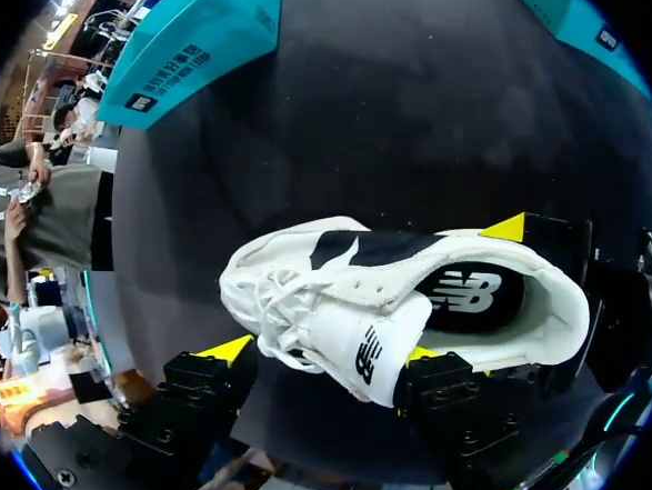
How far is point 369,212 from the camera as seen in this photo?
0.694 ft

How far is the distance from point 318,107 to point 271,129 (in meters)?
0.061

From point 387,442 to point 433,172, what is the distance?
313 millimetres

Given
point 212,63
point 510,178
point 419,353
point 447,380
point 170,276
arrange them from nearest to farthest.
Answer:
point 447,380
point 419,353
point 510,178
point 212,63
point 170,276

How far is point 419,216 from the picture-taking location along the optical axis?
0.195 meters

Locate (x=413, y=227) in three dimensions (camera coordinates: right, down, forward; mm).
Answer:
(77, -16, 197)

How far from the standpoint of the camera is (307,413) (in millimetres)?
248

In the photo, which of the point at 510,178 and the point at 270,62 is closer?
the point at 510,178

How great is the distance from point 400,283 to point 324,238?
3.02 inches

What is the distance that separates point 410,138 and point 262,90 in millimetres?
195

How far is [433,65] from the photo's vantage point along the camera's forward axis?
0.173 m

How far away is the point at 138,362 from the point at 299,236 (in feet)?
2.240

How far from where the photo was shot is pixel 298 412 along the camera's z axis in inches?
9.97

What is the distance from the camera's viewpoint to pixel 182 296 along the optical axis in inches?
12.61

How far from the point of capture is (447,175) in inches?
7.22

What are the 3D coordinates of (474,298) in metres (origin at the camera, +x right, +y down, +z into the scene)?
(0.109, 0.038, 0.143)

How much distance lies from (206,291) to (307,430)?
24.4 centimetres

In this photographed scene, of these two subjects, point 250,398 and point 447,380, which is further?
point 250,398

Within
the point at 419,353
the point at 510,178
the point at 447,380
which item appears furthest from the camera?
the point at 510,178

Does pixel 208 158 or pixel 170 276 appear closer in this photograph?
pixel 208 158

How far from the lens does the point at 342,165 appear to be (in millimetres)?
218

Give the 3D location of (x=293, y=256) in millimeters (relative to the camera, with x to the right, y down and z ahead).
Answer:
(-23, 8, 167)

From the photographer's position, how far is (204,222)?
0.290m
